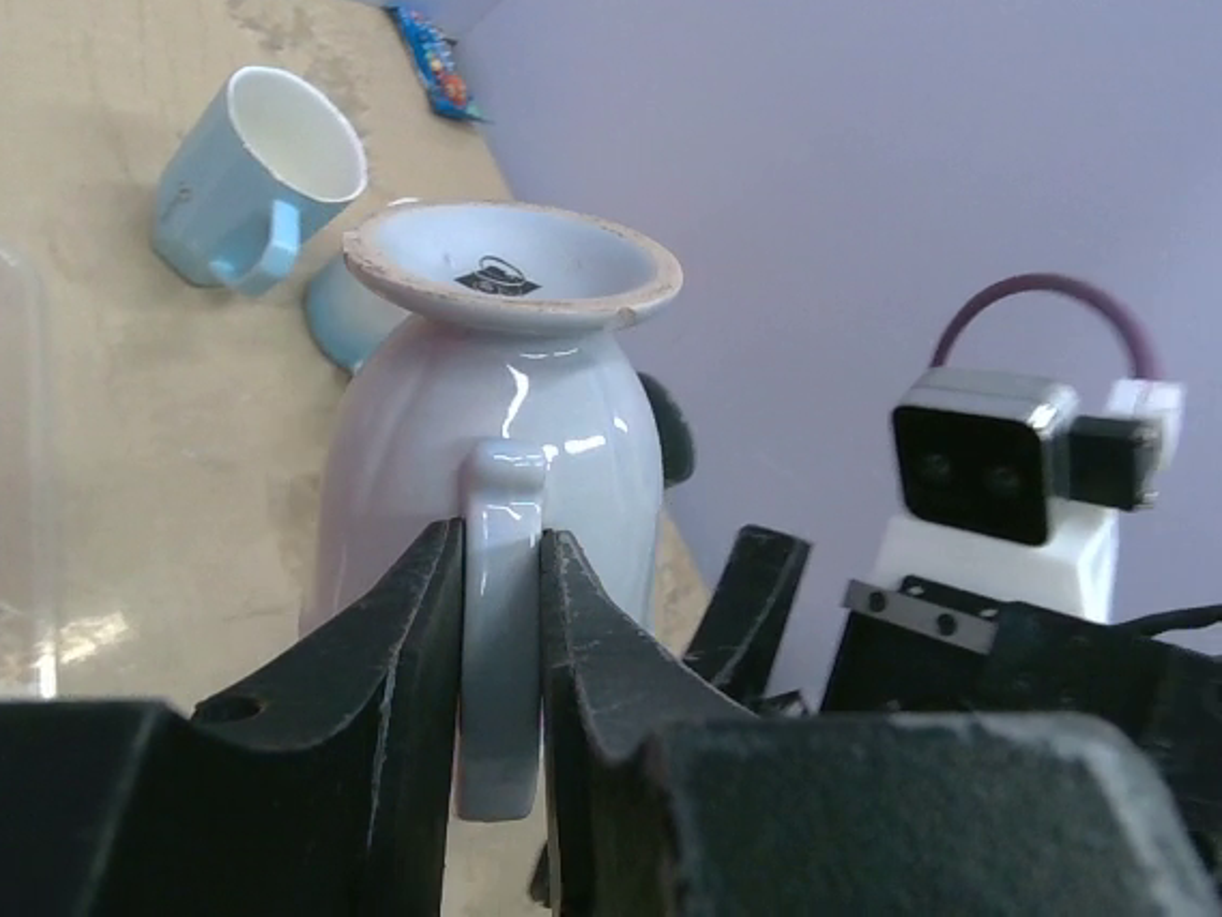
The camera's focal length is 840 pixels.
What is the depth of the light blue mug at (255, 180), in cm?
46.6
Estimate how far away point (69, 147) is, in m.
0.46
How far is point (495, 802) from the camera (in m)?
0.13
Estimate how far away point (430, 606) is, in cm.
10.4
